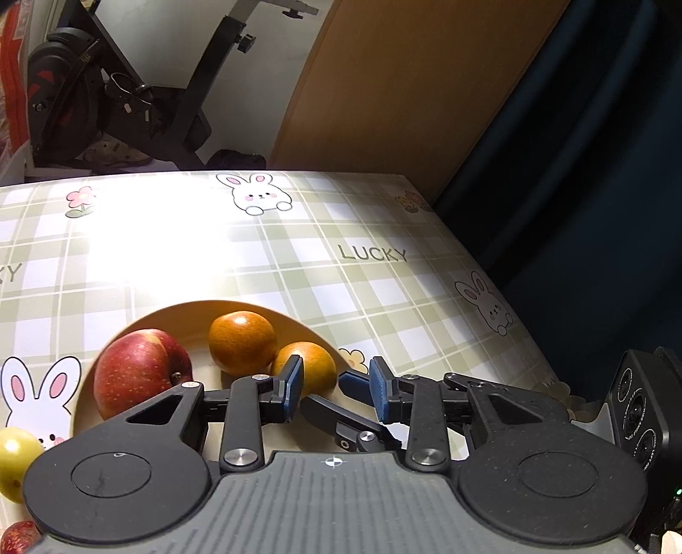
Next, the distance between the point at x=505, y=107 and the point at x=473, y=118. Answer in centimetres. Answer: 6.3 cm
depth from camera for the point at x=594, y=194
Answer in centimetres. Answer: 31.1 cm
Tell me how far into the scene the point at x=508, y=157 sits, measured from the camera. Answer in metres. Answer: 0.445 m
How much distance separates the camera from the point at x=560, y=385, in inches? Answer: 11.7 in
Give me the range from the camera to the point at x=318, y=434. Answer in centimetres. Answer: 19.9 cm
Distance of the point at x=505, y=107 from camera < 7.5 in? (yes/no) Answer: No
